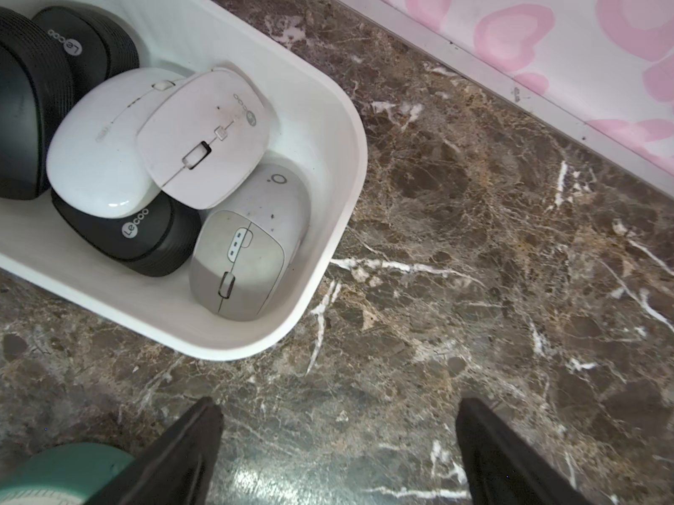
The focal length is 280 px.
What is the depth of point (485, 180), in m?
0.25
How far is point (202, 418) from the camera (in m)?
0.08
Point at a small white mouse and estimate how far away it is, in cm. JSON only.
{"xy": [100, 177], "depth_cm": 15.9}
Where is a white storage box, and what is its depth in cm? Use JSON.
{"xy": [189, 35], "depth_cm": 18.5}
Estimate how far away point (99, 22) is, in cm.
18.8
